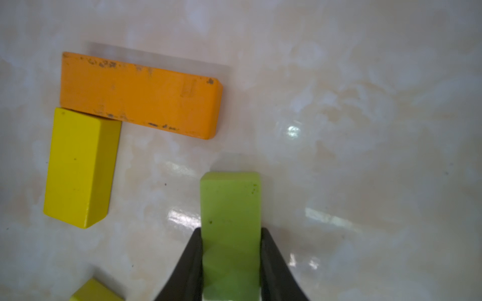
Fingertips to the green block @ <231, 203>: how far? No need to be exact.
3 cm
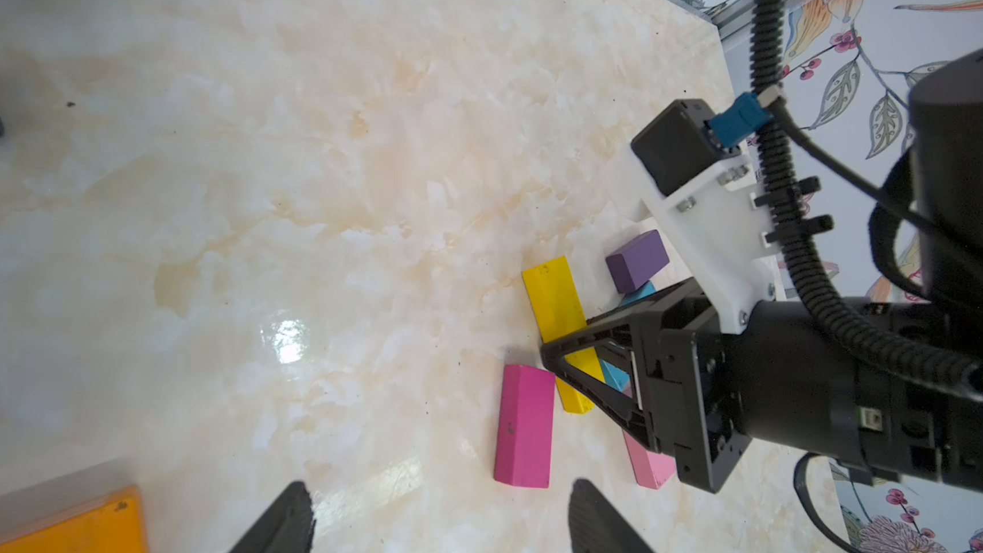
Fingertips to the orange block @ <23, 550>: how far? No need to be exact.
12 cm
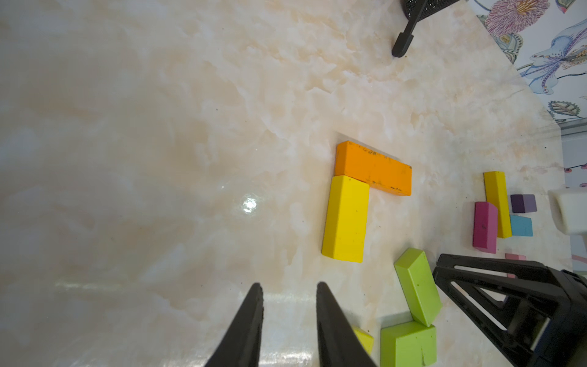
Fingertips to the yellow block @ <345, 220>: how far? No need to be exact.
8 cm
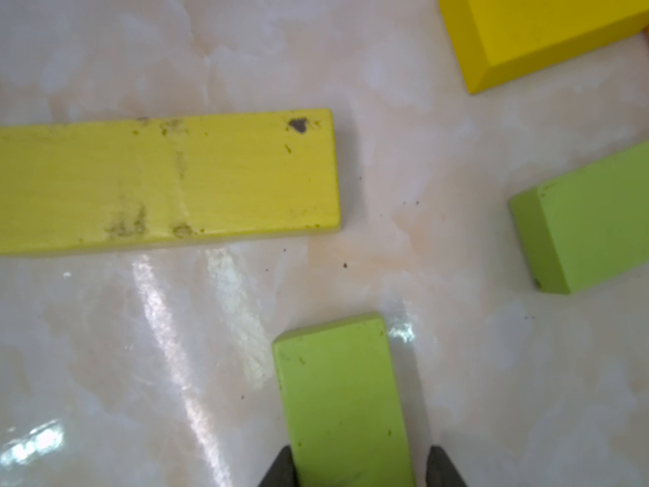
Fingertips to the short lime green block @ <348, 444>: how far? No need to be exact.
2 cm
